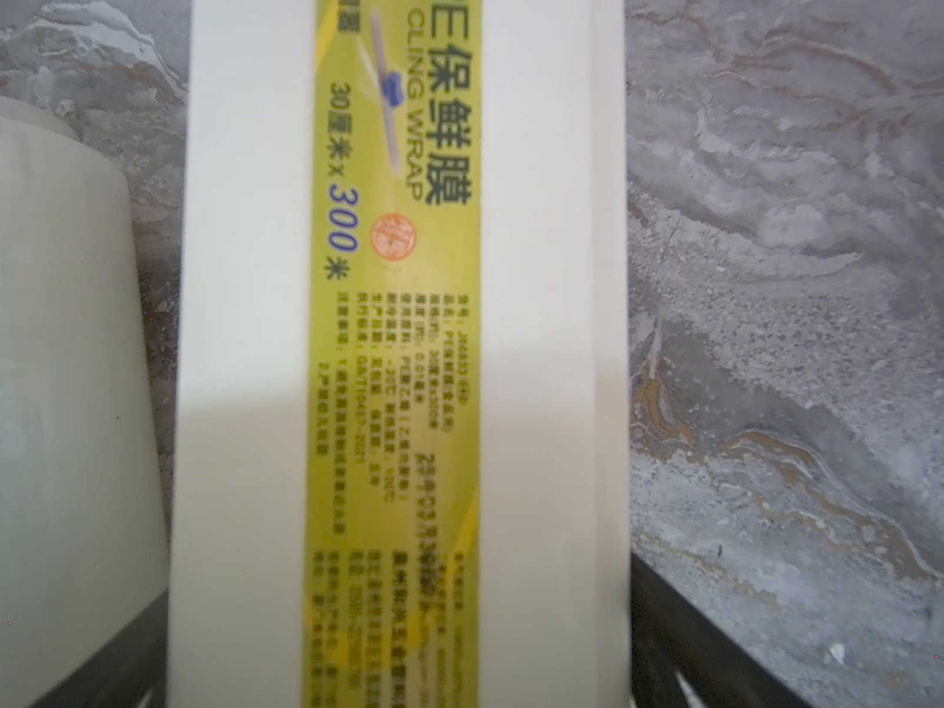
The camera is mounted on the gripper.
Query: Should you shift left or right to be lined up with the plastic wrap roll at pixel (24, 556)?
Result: left
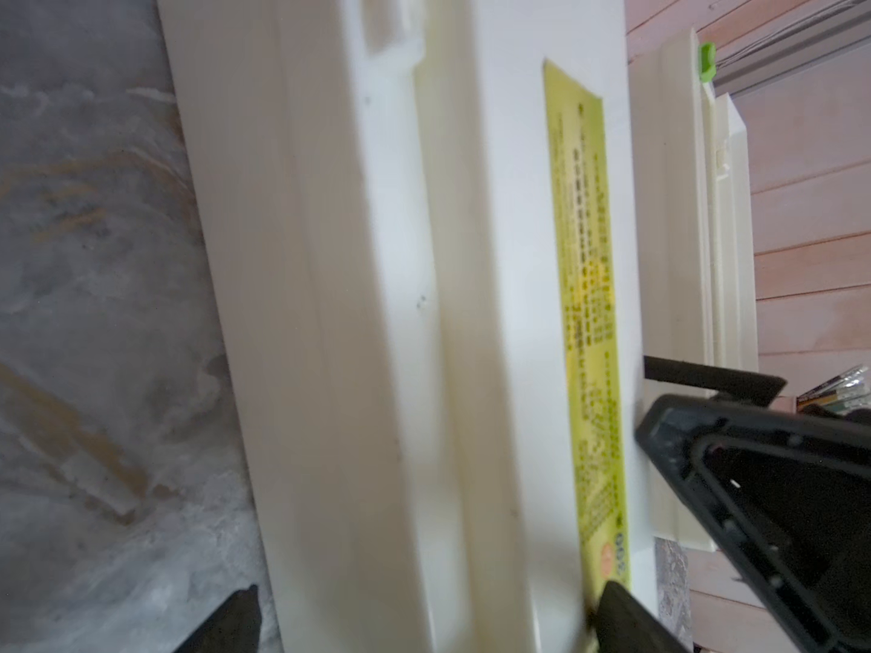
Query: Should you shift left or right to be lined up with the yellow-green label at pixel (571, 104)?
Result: right
